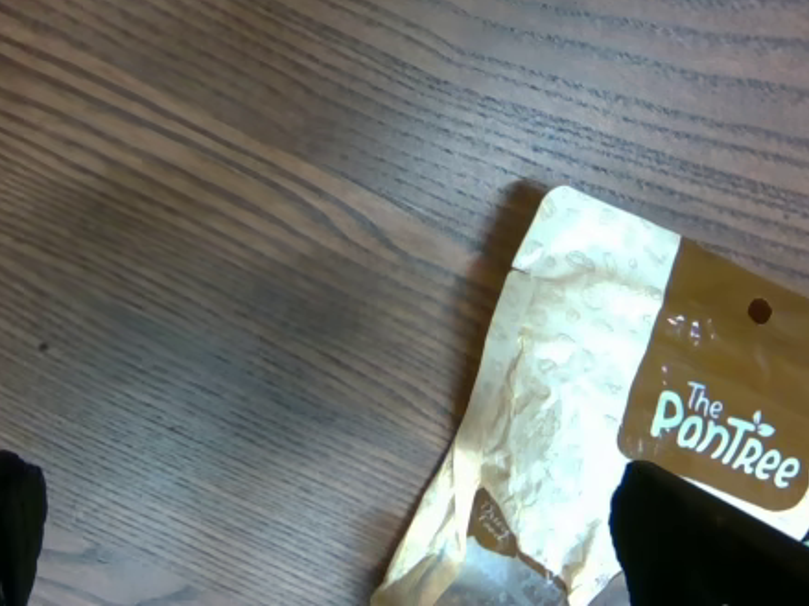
Q1. Please estimate how far the brown pouch seen at column 664, row 363 lies ahead of the gripper tips along its pointing axis. Answer in millimeters.
A1. about 74mm

Q2. sideways offset the brown pouch seen at column 664, row 363 vs gripper
Answer in millimeters.
A2. right 101mm

